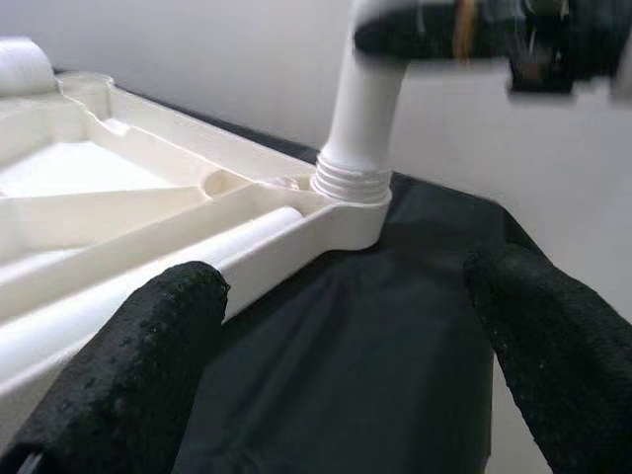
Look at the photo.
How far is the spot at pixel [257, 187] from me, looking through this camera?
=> Approx. 29.5 cm
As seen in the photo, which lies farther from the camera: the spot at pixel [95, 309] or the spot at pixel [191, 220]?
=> The spot at pixel [191, 220]
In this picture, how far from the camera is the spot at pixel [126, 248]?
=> Approx. 21.3 cm
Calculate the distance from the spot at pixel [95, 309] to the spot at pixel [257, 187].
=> Approx. 15.2 cm
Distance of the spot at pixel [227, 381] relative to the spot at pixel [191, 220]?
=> Approx. 9.9 cm
